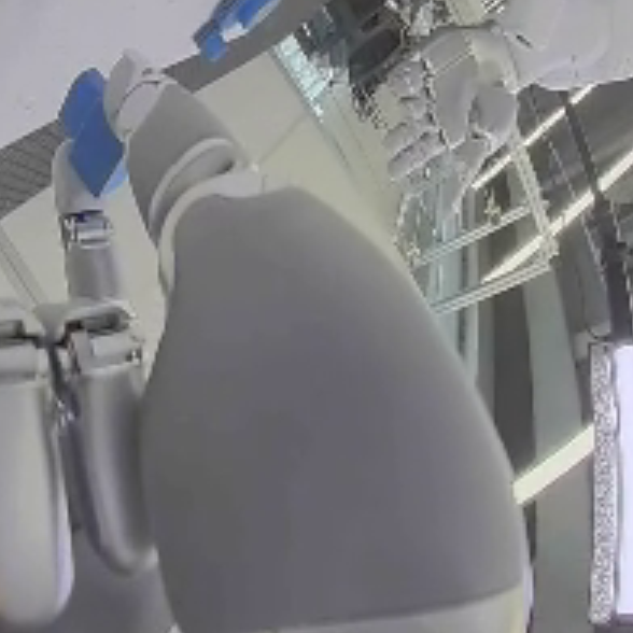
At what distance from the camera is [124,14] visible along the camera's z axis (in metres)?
0.16

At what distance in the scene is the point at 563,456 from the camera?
60.92 inches

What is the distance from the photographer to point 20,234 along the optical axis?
0.85 metres

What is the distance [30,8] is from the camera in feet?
0.31

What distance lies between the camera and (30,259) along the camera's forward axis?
87.9cm

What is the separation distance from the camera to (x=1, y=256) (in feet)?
2.67

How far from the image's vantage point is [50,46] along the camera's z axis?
126 millimetres

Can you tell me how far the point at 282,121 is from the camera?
1.46 meters

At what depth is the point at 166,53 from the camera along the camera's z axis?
0.26m
